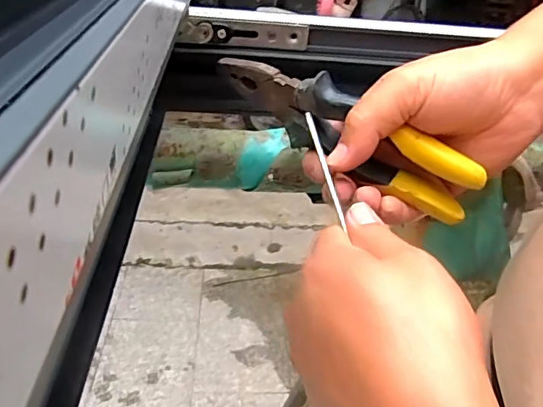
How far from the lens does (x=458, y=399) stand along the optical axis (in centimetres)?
19.7

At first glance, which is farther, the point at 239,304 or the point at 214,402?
the point at 239,304

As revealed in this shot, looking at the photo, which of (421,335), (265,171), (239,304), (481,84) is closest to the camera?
(421,335)

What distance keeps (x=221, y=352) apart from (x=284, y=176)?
1404 mm

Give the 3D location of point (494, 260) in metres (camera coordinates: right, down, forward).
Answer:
(0.198, 0.050, 0.454)

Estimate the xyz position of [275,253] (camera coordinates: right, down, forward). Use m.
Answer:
(0.017, 0.211, 2.131)

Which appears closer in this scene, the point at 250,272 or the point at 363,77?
the point at 363,77

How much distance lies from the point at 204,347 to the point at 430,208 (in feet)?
4.907

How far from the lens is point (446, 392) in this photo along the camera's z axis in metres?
0.199

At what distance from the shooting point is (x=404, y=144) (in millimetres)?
323

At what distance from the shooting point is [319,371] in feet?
0.831

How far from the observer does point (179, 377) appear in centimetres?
159.3

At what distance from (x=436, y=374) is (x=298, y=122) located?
0.205 meters

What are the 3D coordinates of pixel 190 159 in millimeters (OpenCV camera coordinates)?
(-64, -35, 406)

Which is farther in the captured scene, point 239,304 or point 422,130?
point 239,304

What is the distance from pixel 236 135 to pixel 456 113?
0.582ft

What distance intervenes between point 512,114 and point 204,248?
6.147ft

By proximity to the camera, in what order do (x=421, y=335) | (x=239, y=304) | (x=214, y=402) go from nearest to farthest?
(x=421, y=335) → (x=214, y=402) → (x=239, y=304)

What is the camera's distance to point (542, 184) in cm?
42.3

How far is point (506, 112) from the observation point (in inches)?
12.22

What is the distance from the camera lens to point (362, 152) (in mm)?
312

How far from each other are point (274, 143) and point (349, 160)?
0.374 ft

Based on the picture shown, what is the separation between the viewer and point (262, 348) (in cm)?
173.1
